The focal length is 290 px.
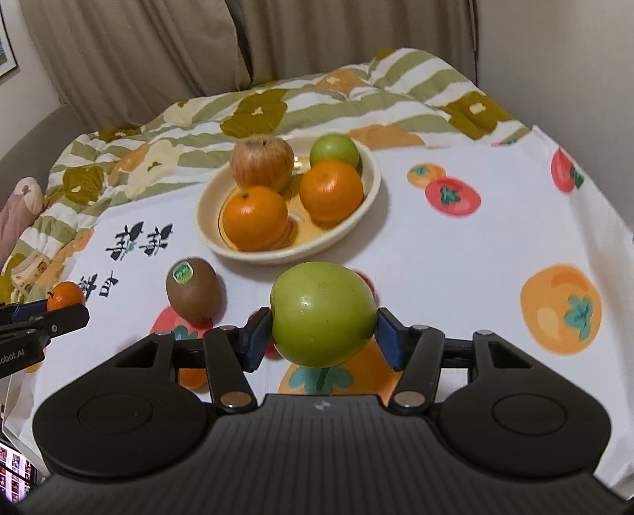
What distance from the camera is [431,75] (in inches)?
32.66

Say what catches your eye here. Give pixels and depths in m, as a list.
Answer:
- bowl (369,190): 0.278 m
- green apple (323,313): 0.119 m
- small green fruit (334,151): 0.292 m
- red apple (262,164): 0.286 m

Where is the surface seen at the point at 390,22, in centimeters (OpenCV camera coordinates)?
(30.6, -98.1, 100.2)

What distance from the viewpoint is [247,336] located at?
0.341 ft

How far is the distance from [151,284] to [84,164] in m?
1.185

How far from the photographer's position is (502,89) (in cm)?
92.8

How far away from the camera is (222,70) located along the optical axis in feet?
3.434

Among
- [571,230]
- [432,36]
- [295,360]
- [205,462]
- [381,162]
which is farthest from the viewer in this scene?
[432,36]

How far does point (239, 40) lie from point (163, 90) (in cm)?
50.3

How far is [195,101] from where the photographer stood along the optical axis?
1.124 meters

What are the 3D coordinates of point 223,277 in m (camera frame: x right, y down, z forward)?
(-0.094, 0.031, 0.275)

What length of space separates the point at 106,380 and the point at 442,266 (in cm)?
24.1

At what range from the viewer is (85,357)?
0.236m

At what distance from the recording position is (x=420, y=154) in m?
0.346

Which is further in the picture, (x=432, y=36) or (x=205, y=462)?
(x=432, y=36)

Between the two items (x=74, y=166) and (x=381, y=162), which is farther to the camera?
(x=74, y=166)

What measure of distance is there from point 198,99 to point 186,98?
0.153m

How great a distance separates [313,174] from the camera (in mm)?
266
